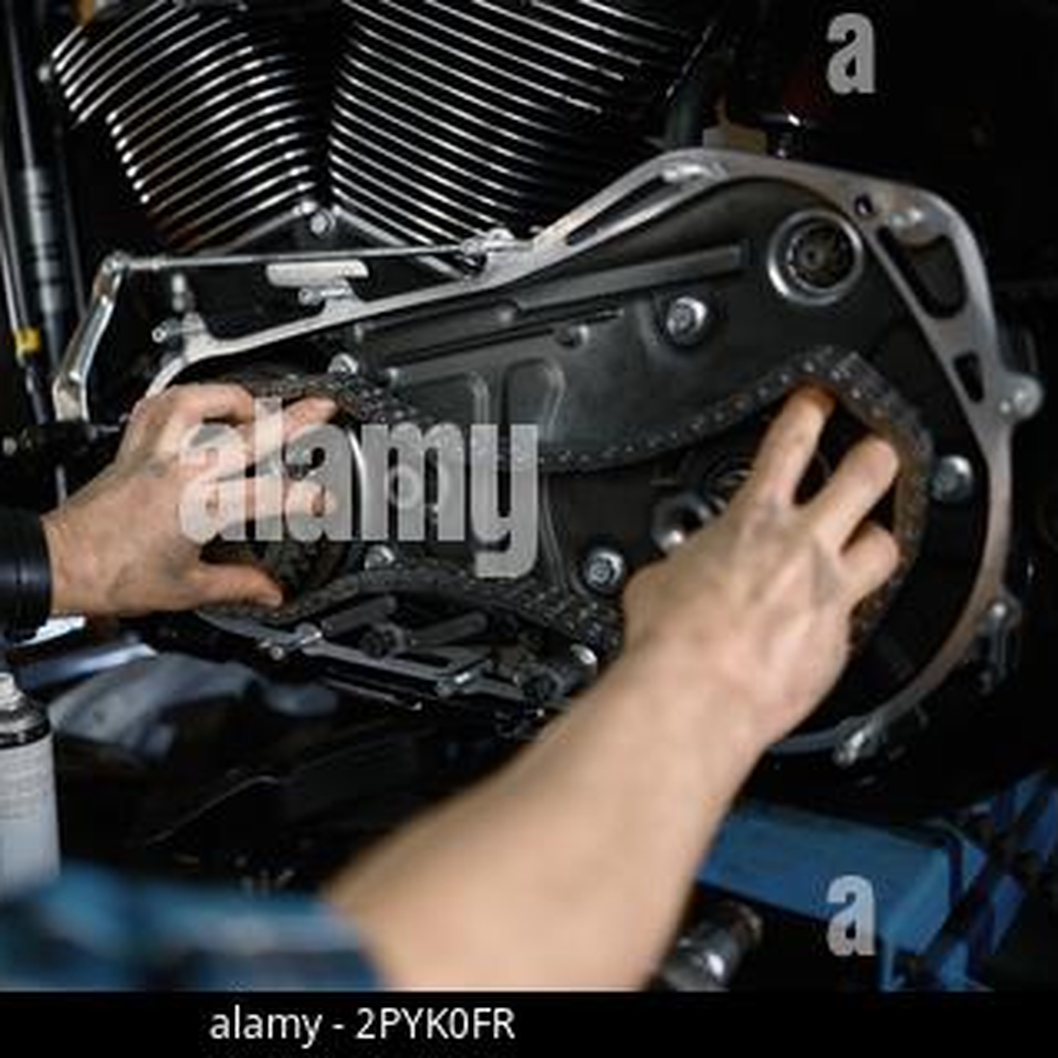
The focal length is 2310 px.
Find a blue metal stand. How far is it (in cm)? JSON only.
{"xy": [900, 877], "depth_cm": 171.8}
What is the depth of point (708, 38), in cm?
170.1
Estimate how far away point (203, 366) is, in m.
1.927
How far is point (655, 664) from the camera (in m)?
1.358
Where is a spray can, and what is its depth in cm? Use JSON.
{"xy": [8, 794], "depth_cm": 180.1}
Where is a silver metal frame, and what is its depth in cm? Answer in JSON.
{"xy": [615, 223], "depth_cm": 165.0}
